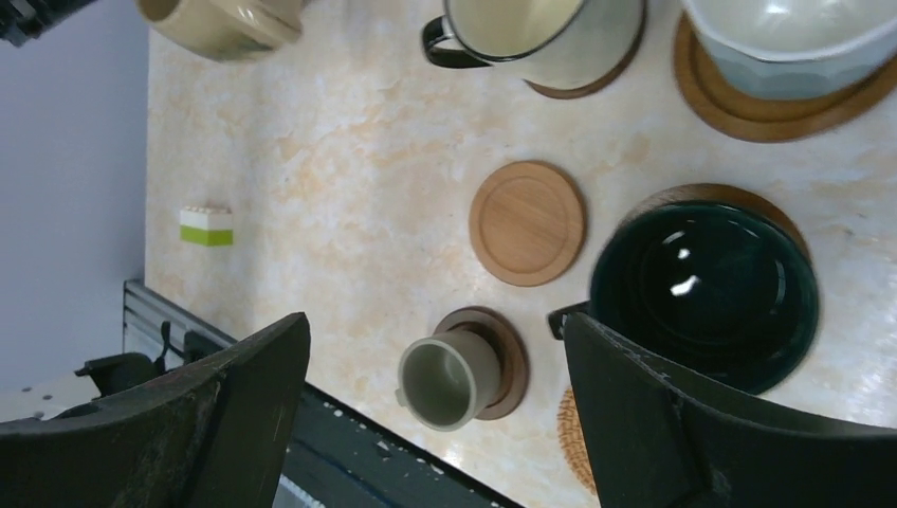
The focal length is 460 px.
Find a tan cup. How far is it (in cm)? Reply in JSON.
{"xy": [232, 31], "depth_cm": 30.1}
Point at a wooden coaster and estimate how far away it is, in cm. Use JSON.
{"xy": [528, 214], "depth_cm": 32.8}
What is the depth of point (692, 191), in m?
0.266
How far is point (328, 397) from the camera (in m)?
0.478
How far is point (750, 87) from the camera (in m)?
0.206
